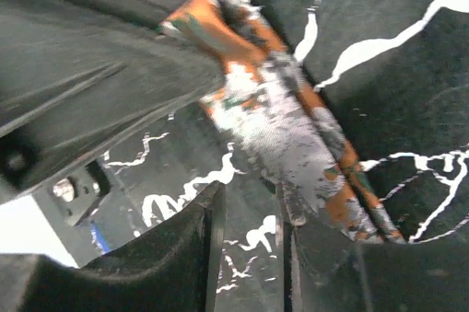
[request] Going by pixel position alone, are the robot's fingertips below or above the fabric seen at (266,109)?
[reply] Below.
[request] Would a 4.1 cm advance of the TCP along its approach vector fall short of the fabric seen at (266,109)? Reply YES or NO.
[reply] NO.
